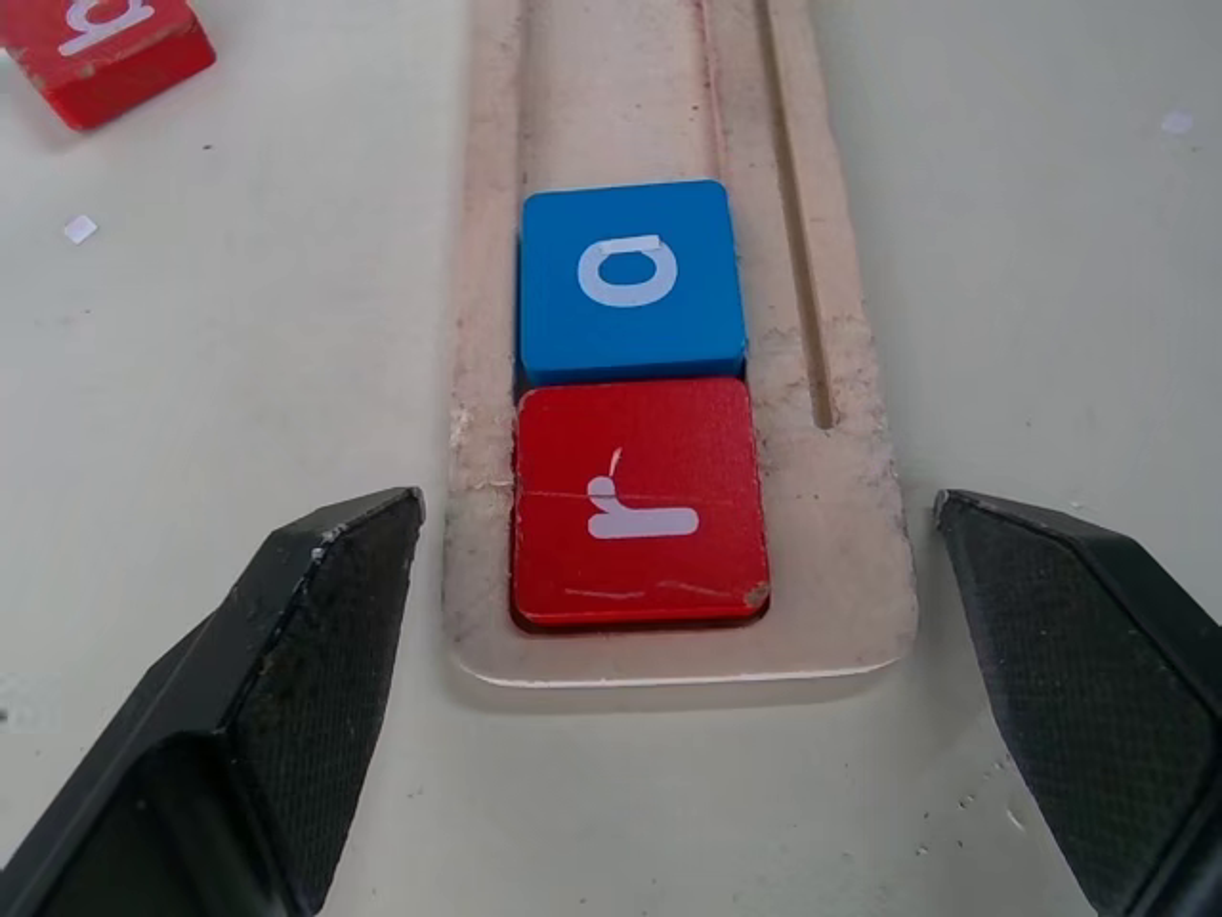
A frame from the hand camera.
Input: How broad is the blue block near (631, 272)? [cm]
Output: 2.9 cm
